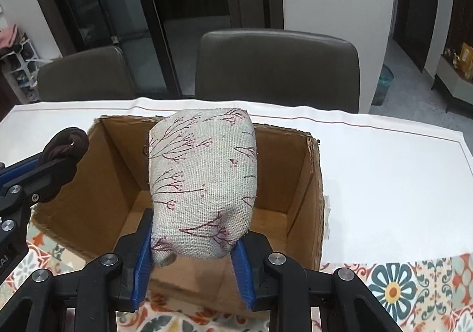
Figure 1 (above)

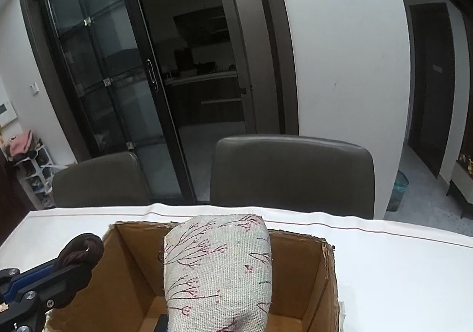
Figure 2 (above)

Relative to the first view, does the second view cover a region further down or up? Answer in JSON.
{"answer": "up"}
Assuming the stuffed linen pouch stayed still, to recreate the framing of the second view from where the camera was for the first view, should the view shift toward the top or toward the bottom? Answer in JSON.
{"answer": "toward the top"}
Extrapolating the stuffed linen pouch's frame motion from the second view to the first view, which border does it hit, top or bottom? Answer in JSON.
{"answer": "top"}
